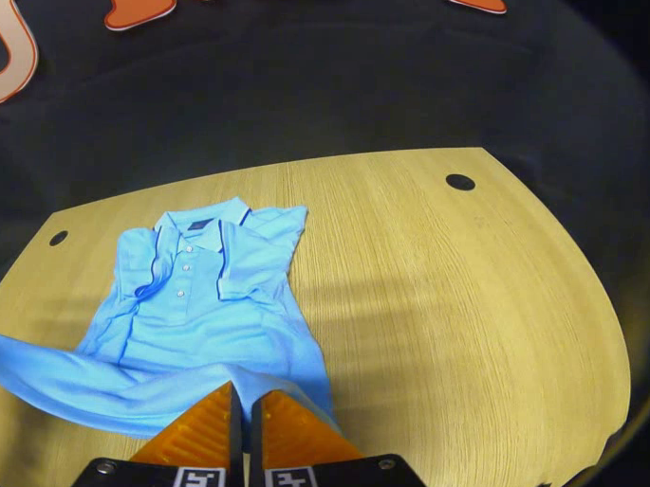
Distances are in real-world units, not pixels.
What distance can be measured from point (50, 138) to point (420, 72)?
2.359ft

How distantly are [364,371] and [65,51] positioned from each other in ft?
2.184

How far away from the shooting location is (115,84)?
1.166 feet

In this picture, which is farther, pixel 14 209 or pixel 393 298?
pixel 14 209

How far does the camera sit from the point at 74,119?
0.382m

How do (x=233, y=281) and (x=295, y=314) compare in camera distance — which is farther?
(x=233, y=281)

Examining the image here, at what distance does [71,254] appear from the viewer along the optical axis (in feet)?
1.402

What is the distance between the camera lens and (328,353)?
0.895ft

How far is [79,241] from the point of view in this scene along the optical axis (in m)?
0.459

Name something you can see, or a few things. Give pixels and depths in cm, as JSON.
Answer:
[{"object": "wooden table", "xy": [467, 305], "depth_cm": 30.3}, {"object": "light blue polo shirt", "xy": [190, 316], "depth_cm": 30.8}]

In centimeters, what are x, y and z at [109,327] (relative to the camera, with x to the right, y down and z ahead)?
(-25.1, 11.6, 28.4)

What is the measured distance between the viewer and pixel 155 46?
32.0 cm

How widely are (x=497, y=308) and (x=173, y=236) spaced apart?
46.3 cm

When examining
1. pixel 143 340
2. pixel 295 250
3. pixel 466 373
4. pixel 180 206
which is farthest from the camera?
pixel 180 206

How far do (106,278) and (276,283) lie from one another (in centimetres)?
27.7

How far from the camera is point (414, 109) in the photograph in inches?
19.37

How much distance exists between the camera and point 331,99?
0.465 m

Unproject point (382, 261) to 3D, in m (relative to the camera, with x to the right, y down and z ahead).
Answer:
(0.071, 0.024, 0.363)
